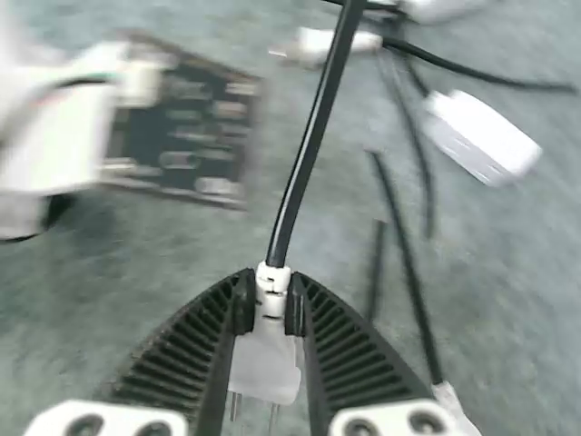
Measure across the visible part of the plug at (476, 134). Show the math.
Real span ≈ 3.2 cm
Edges: (456, 161), (495, 112)
Apparent span = √((495 - 456)² + (161 - 112)²) = 63 px
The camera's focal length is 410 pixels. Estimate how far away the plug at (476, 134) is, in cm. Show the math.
Depth = focal length · real span / apparent span = 410 · 3.2 / 63 = 20.8 cm
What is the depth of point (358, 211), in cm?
22.2
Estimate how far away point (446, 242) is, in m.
0.22
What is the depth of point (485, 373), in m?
0.22
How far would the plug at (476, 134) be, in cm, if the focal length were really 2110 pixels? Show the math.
Depth = focal length · real span / apparent span = 2110 · 3.2 / 63 = 107.2 cm
